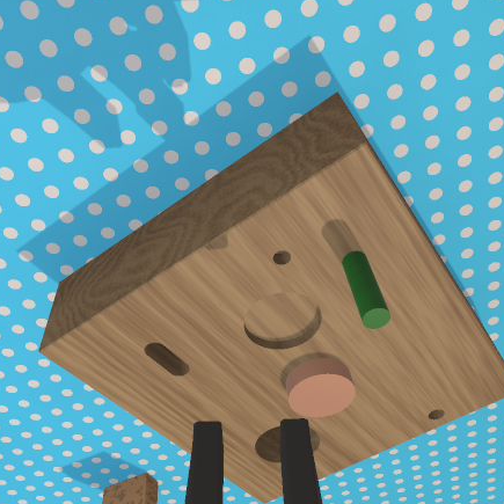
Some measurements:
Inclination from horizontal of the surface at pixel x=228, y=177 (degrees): 90
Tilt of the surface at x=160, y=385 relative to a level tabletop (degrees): 0
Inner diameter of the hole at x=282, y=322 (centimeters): 3
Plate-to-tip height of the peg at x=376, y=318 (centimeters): 3
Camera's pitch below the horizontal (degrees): 53
